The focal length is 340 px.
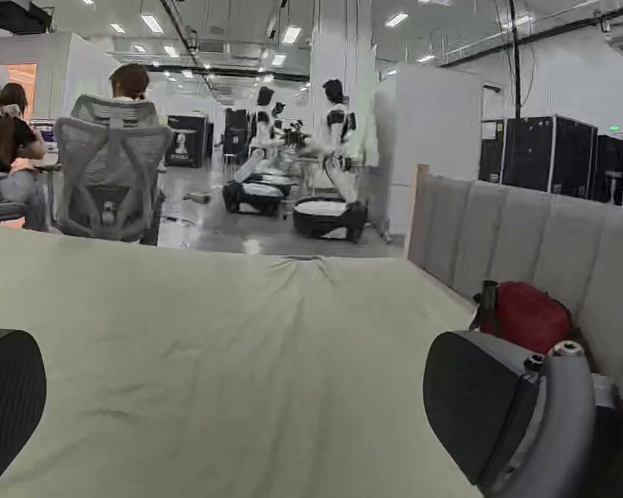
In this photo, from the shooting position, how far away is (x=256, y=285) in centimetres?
98.7

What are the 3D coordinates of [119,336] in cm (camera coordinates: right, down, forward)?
(-37.6, 19.9, 61.3)

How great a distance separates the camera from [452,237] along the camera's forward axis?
3.554 feet

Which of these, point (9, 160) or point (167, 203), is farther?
point (167, 203)

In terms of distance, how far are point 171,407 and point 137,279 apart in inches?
20.19

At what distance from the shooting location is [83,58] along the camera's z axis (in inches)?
205.69

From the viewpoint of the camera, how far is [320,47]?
17.951 ft

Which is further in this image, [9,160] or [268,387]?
[9,160]

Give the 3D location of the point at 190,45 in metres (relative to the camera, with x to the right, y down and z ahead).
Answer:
(-2.876, -4.948, 6.870)

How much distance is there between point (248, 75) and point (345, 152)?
535.6cm

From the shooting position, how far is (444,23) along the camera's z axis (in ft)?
22.51

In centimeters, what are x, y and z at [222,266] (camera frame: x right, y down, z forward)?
(-28.7, 6.2, 109.1)

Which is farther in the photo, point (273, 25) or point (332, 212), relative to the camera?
point (273, 25)

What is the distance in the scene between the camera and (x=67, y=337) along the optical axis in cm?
55.1

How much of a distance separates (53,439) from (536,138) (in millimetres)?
4639

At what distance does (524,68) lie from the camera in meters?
6.04

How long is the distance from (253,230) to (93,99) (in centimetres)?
235.8

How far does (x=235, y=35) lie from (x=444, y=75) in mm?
6279

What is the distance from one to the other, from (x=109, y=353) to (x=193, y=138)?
7454 millimetres

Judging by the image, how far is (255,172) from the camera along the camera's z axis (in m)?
4.39

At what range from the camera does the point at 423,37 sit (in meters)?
7.29

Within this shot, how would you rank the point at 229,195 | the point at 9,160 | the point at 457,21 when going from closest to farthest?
the point at 9,160
the point at 229,195
the point at 457,21

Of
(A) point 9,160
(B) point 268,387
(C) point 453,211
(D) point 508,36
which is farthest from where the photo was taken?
(D) point 508,36
